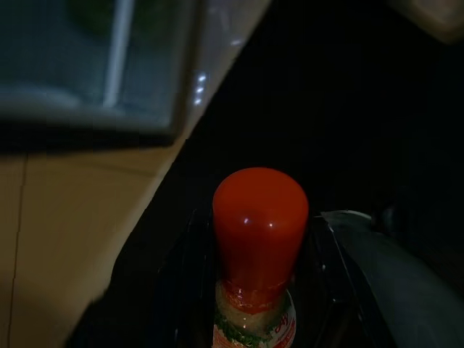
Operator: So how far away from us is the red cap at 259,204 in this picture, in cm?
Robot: 7.3 cm
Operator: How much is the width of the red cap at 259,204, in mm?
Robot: 22 mm
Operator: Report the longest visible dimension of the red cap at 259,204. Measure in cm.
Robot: 4.4 cm
